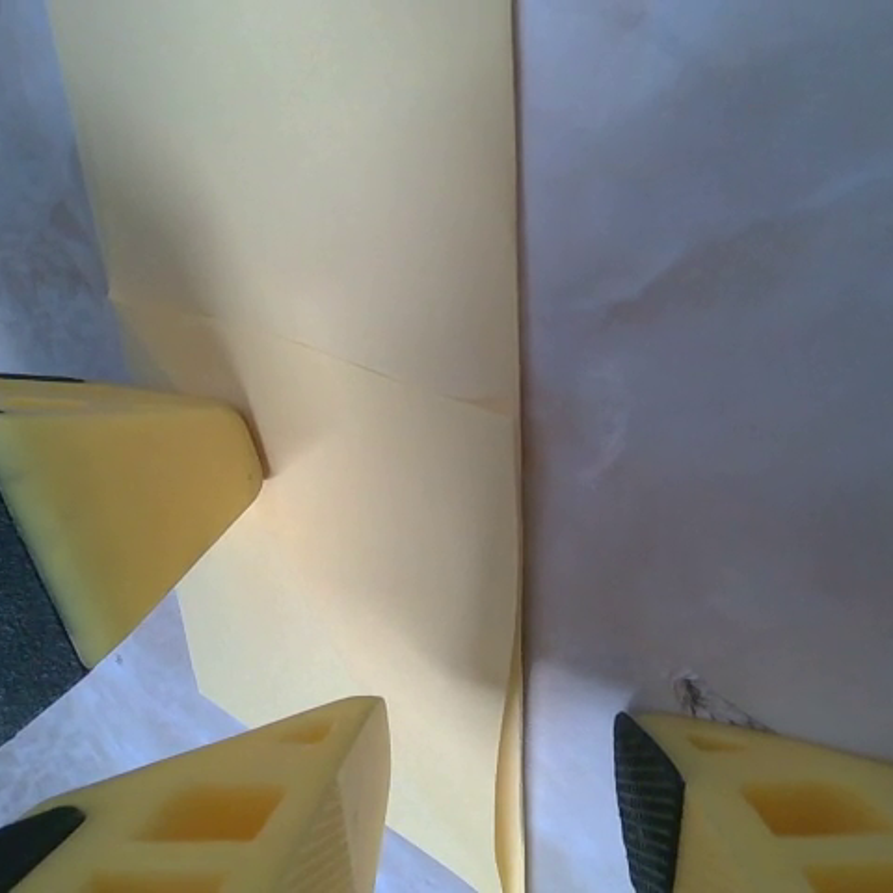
- Which way should I jog the tool to line it up with the yellow sheet at <300, 162>, left or right? Answer in a sentence.
- From the hand's current position, the yellow sheet at <300, 162> is to the left.
- The yellow sheet at <300, 162> — how far ahead of the fingertips along the approach axis in mm? Answer in a sentence.
- The approach depth from the fingertips to the yellow sheet at <300, 162> is about 31 millimetres.
